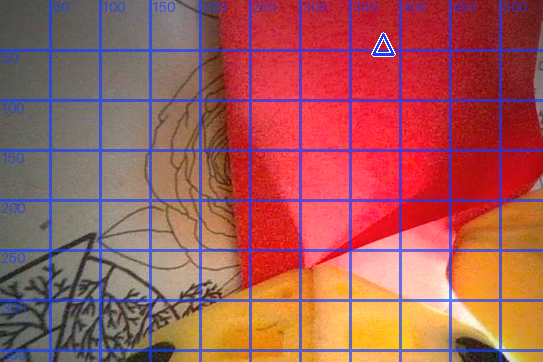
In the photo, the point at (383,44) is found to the right of the gripper.
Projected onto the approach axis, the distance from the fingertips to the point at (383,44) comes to 0.7 in.
